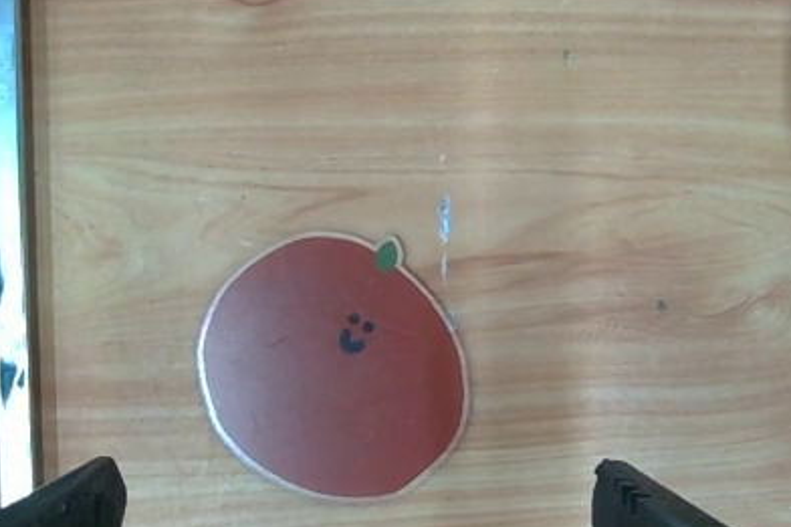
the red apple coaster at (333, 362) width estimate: 8.1 cm
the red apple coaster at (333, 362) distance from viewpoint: 27.6 cm
